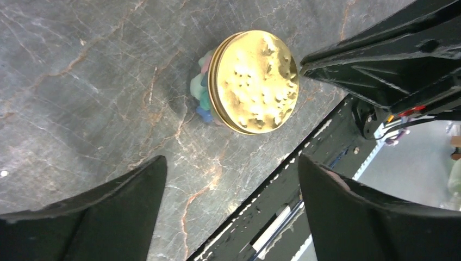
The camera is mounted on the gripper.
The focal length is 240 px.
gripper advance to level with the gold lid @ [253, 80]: 68 millimetres.
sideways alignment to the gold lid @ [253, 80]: 18 millimetres right.
